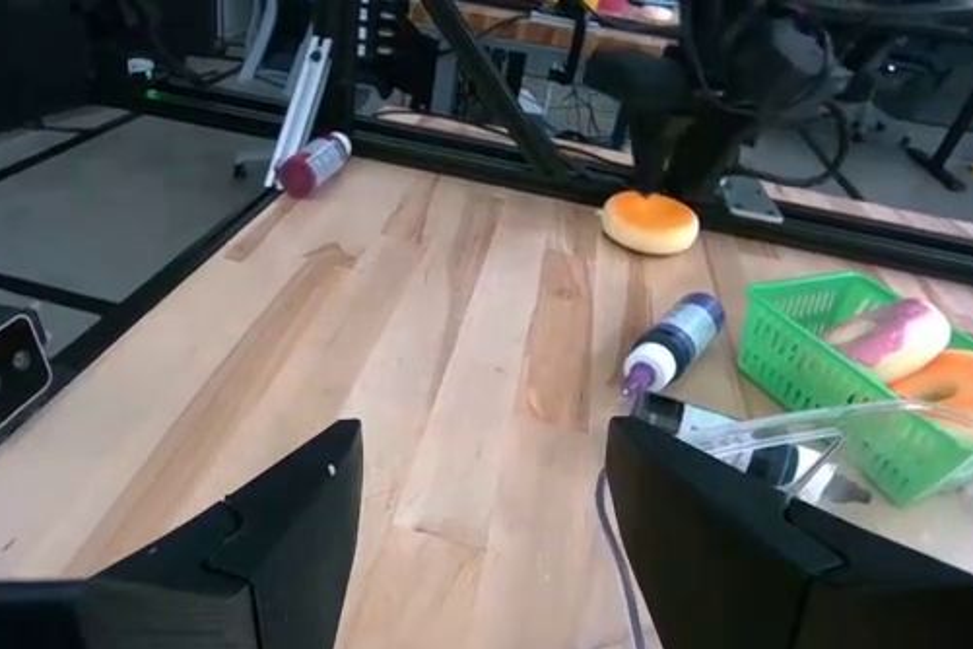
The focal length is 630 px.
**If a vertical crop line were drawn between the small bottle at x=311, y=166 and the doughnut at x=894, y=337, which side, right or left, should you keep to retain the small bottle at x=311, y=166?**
left

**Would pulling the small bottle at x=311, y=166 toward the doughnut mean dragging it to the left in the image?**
no

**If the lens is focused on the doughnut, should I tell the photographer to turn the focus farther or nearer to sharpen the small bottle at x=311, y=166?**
farther

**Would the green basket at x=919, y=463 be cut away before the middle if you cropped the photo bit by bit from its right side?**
yes

